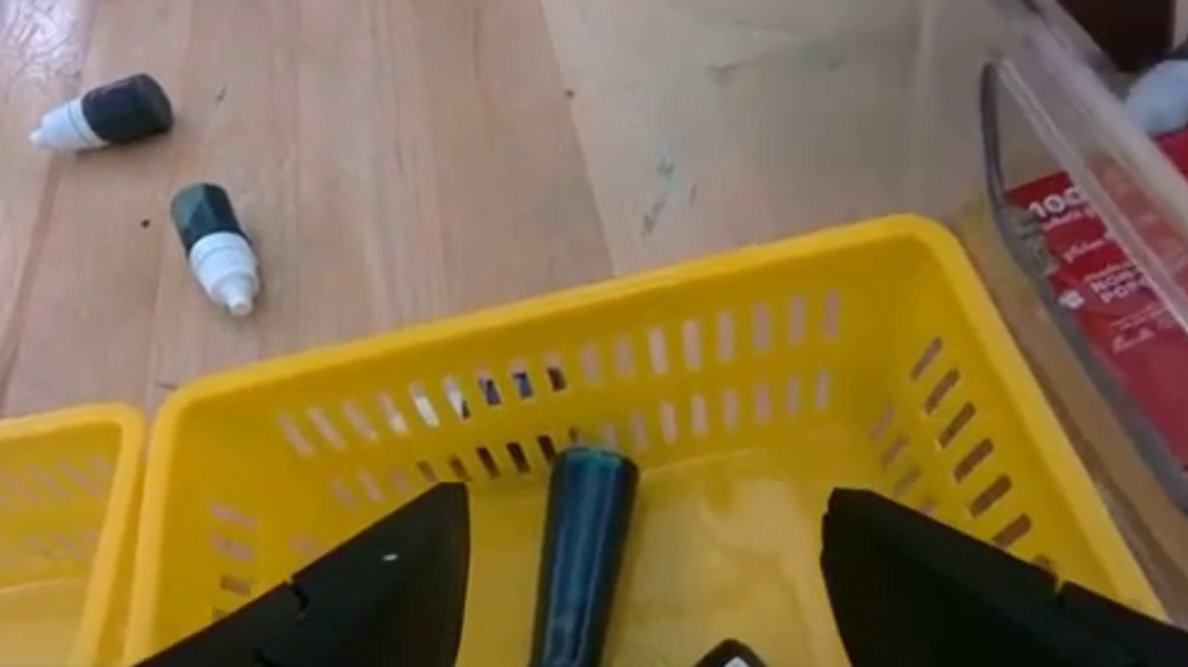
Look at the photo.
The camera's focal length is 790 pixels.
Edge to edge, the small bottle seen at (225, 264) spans 2 centimeters.
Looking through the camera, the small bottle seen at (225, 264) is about 23 centimeters away.
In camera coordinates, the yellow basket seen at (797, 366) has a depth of 16 centimeters.
